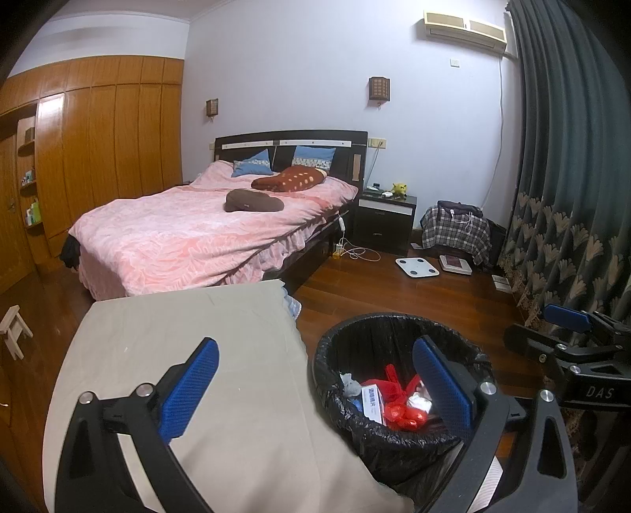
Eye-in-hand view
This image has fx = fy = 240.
From where the picture was taken, the dark nightstand seen at (385, 221) is about 1910 millimetres away.
The white scale seen at (417, 267) lies at a distance from the cloth-covered table seen at (178, 336) of about 1735 millimetres.
Point (454, 263) appears at a camera distance of 1790 millimetres.
In the comparison between the pink cover seen at (205, 233) and the black-bagged trash bin seen at (355, 336), the closer to the camera is the black-bagged trash bin.
Depth-wise, the white scale seen at (417, 267) exceeds the cloth-covered table seen at (178, 336) by 1344 millimetres.
Comparing point (219, 427) with point (444, 339), the nearer to the camera is point (219, 427).
Of point (426, 78) and point (286, 343), the one sitting further away is point (426, 78).
